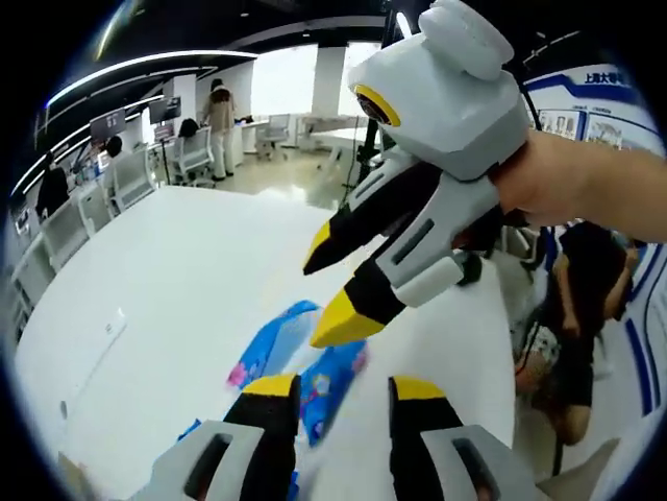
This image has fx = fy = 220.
Camera distance of pixel (309, 316)?
Answer: 0.212 m
How far is pixel (295, 283) from me, looking through this camera?
Answer: 0.322 m
Would you say pixel (295, 166) is behind pixel (491, 347), depth-wise, from the camera's view? True or false?
Answer: True
Estimate the camera's range to pixel (458, 398).
Answer: 0.207 m
Range to pixel (281, 370)?
Answer: 0.170 m
